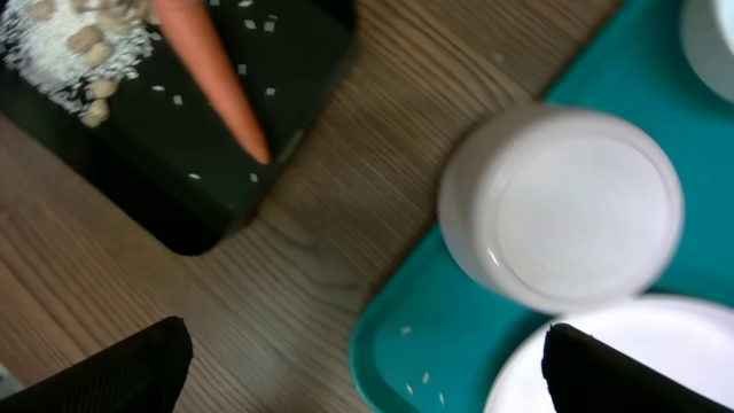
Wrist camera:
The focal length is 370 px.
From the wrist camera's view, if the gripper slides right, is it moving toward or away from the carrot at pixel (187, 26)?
Away from
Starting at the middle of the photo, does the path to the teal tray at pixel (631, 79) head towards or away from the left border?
Away from
